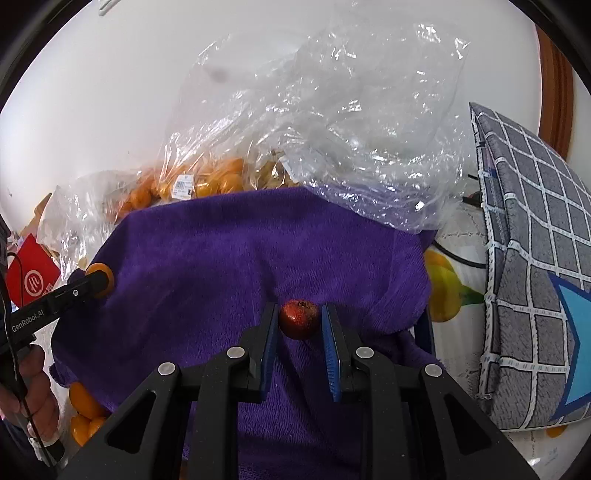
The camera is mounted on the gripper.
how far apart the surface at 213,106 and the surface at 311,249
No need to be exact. 0.26m
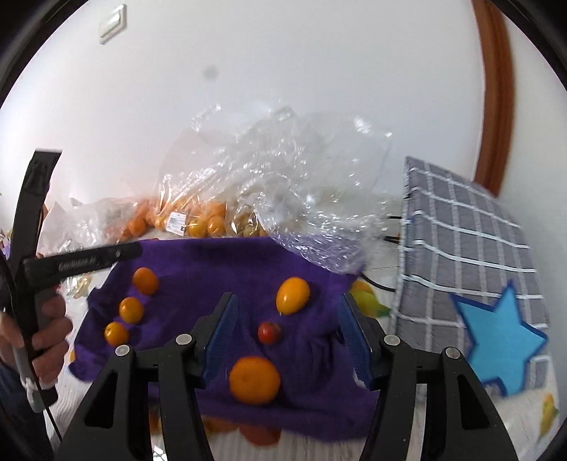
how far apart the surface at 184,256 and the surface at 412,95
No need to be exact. 0.48m
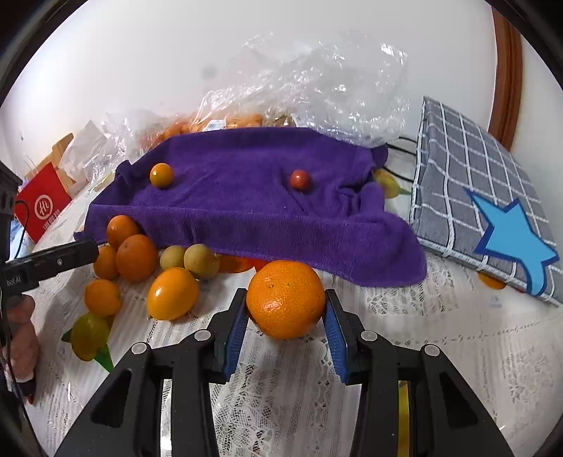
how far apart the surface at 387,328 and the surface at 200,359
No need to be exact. 0.11m
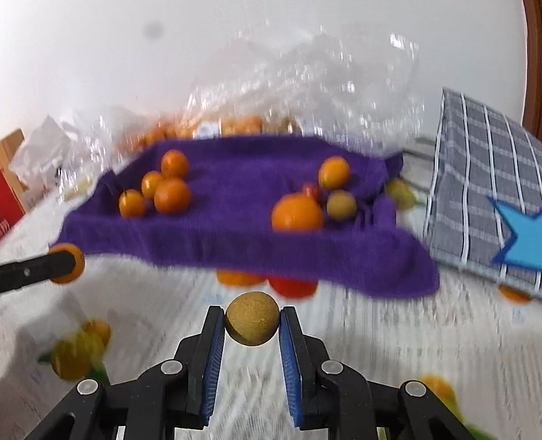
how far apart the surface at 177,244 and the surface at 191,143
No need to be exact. 0.23m
